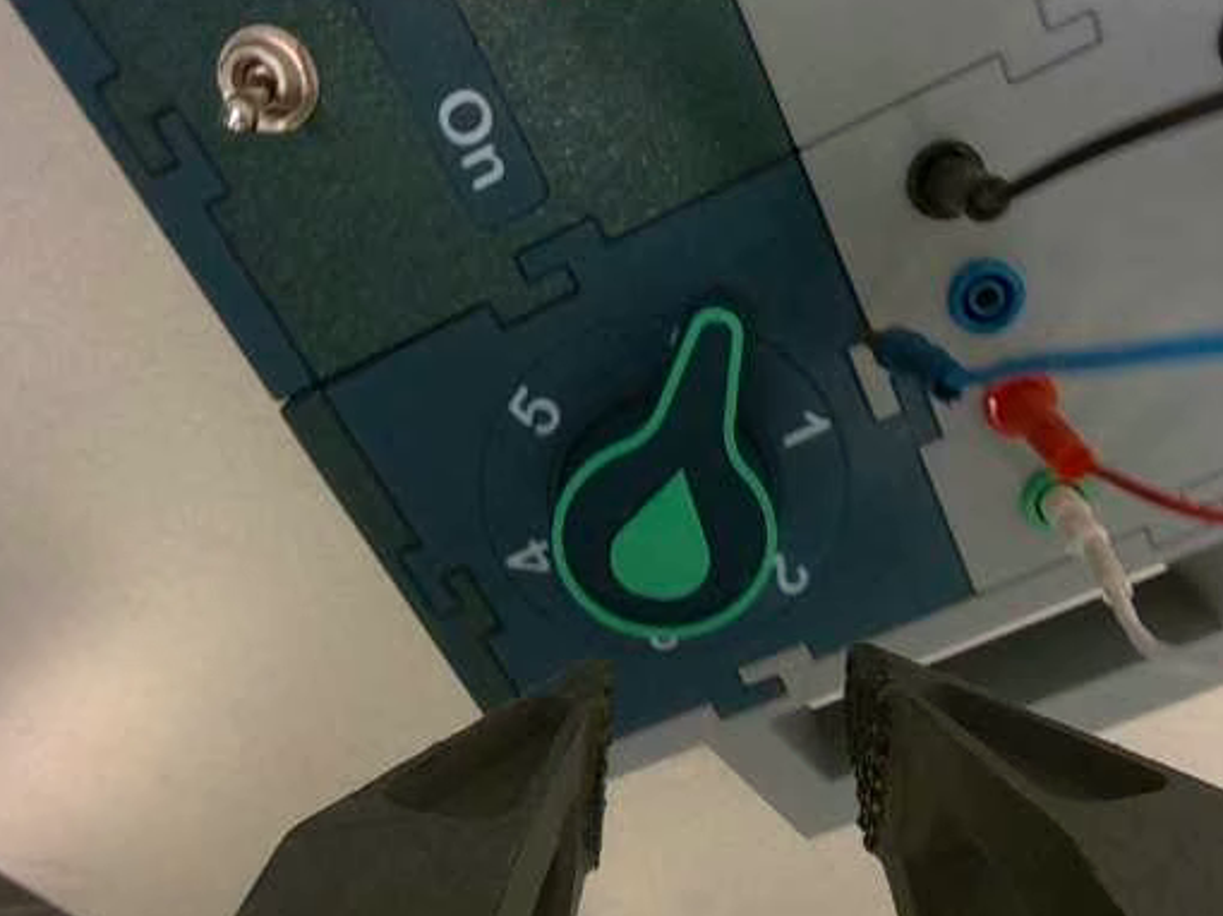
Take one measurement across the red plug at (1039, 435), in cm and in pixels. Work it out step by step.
True size ≈ 2.1 cm
Endpoints: (1008, 380), (1065, 481)
Apparent size = √((1065 - 1008)² + (481 - 380)²) = 116 px
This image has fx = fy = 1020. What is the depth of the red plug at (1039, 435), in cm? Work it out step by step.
Distance = focal length · true size / apparent size = 1020 · 2.1 / 116 = 18.5 cm
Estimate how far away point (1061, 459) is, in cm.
18.3
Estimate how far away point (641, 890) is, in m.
0.355
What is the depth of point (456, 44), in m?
0.165
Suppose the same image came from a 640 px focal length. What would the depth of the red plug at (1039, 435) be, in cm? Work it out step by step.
Distance = focal length · true size / apparent size = 640 · 2.1 / 116 = 11.6 cm
